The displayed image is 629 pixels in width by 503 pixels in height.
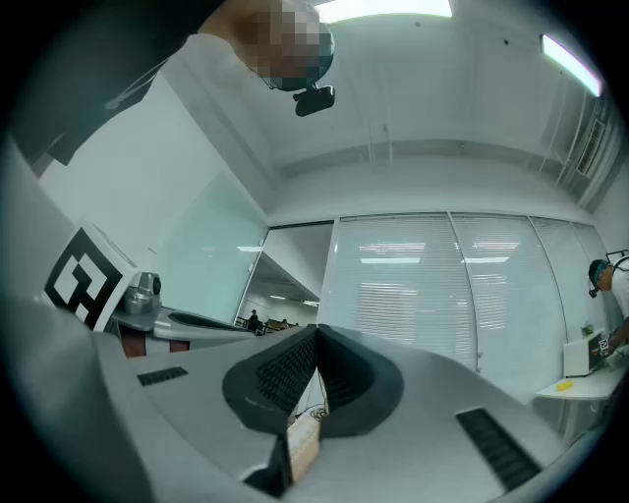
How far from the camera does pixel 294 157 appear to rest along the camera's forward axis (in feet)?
6.62

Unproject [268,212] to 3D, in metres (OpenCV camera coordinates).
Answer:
(-0.688, -0.553, 2.070)

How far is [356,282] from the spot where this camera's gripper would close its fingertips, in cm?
106.6

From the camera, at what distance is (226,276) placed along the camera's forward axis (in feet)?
4.32

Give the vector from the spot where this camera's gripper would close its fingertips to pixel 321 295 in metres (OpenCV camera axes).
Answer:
(0.052, 0.298, 1.036)

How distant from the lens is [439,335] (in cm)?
68.5

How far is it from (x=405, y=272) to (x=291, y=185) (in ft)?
6.82

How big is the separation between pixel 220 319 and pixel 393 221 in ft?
6.20

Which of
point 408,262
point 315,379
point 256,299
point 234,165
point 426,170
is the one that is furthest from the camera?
point 256,299

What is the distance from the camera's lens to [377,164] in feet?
5.90

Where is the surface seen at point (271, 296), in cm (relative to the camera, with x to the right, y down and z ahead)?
(-114.4, 117.3, 365.8)

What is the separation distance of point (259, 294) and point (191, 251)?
2772mm

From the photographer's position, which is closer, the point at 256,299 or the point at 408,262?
the point at 408,262

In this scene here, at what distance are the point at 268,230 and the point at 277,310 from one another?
2563mm

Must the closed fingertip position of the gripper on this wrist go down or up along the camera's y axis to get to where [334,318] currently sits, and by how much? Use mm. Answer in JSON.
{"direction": "down", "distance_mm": 439}

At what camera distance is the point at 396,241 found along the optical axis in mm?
1161

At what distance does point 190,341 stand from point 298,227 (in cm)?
169.4

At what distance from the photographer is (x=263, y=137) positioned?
71.82 inches

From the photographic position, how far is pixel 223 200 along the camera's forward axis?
127.3 centimetres

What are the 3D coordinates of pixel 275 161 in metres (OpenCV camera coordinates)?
(-0.641, -1.412, 2.108)

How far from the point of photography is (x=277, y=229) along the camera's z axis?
6.158ft

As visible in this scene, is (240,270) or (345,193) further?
(345,193)

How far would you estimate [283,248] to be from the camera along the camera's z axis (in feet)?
7.99

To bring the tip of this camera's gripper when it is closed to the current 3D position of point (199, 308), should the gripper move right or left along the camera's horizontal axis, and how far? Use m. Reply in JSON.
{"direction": "left", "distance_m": 1.009}

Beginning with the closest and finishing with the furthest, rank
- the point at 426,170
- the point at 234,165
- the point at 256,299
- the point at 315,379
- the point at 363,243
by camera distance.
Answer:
the point at 315,379 < the point at 363,243 < the point at 426,170 < the point at 234,165 < the point at 256,299

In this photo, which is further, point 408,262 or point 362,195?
point 362,195

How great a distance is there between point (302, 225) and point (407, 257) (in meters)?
1.14
